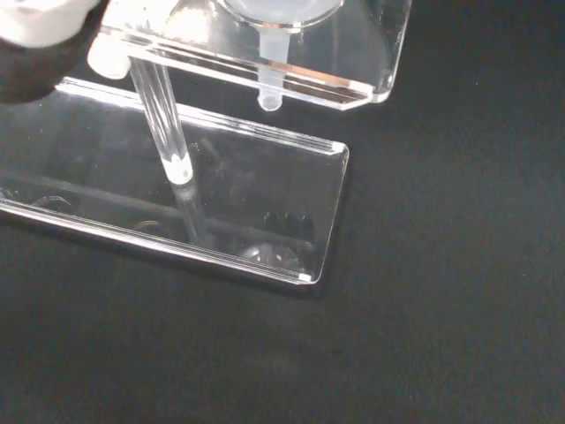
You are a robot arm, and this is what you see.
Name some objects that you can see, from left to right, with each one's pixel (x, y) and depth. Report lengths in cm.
- white plastic cap: [106, 56]; 18.7 cm
- clear acrylic rack: [143, 169]; 33.6 cm
- clear glass tube: [153, 84]; 23.6 cm

